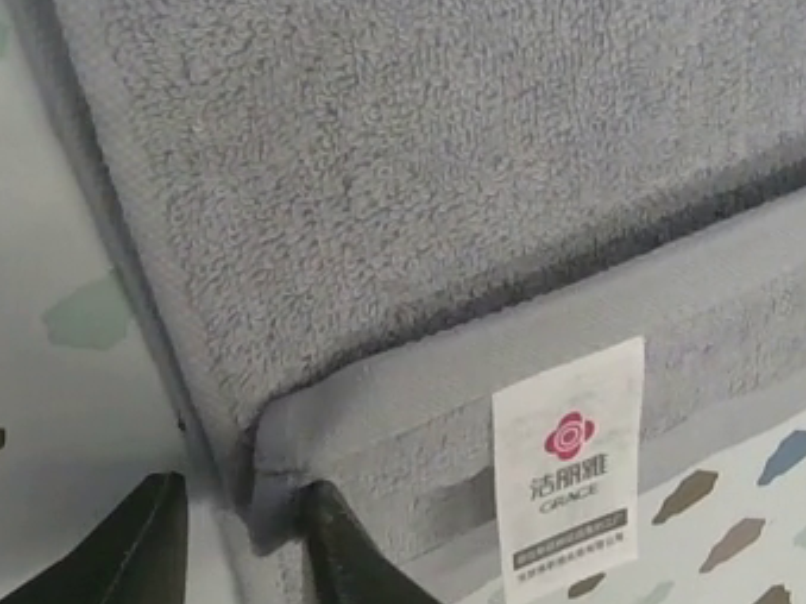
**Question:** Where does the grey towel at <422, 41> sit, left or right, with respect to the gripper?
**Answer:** right

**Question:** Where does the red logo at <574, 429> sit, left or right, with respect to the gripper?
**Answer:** right

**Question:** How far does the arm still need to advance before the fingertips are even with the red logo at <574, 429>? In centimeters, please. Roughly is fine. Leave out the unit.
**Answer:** 2

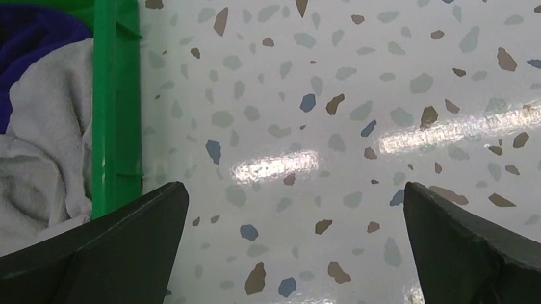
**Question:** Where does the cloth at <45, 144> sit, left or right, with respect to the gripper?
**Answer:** left

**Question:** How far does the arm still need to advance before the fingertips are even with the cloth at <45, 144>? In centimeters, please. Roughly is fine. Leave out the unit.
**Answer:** 11

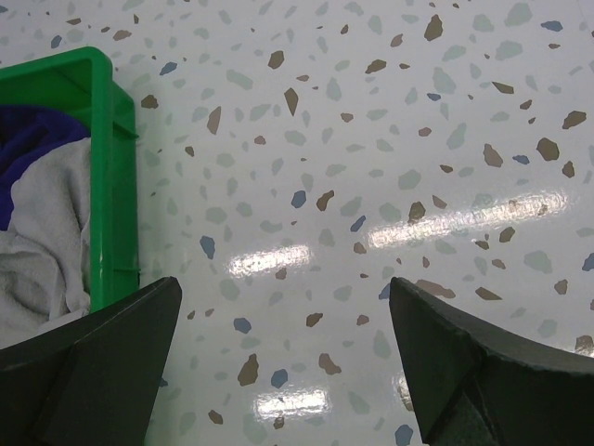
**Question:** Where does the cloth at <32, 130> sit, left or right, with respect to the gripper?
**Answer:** left

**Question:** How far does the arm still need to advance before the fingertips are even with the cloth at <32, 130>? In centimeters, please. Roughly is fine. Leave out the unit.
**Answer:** 23

